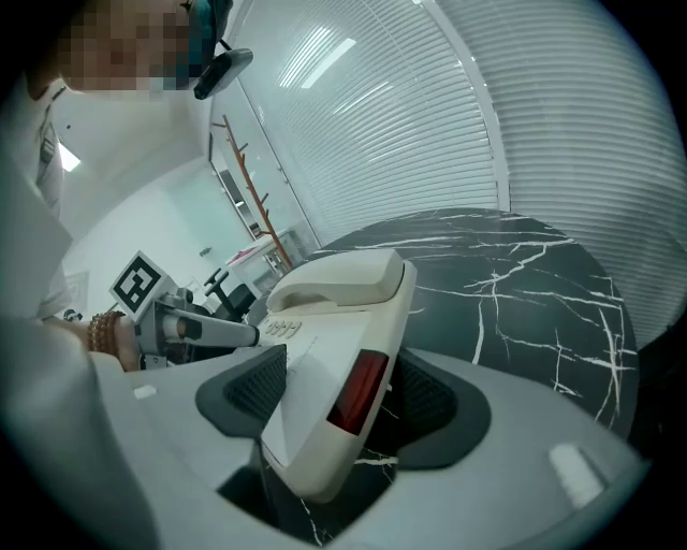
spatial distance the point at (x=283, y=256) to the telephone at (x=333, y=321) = 114.5 centimetres
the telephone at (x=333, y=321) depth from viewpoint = 10.4 centimetres
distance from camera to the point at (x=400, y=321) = 8.4 centimetres
